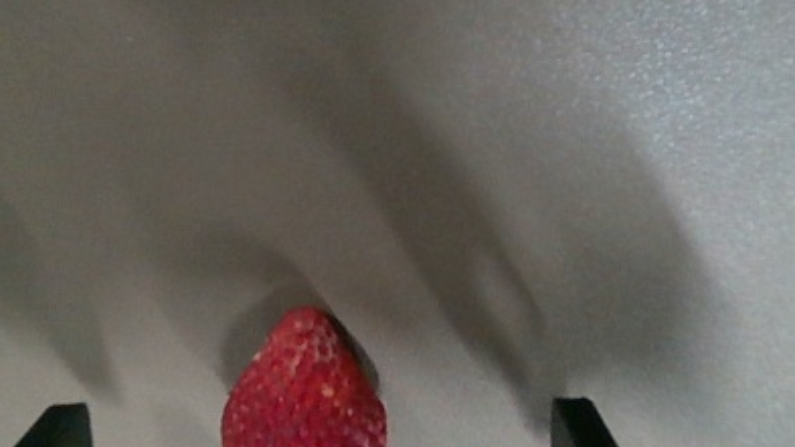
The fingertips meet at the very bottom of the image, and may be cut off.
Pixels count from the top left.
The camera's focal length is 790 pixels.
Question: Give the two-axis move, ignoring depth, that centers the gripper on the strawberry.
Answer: Needs 0.1 in to the left and 0.6 in up to point at the strawberry.

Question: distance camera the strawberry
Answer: It's about 5.5 in away.

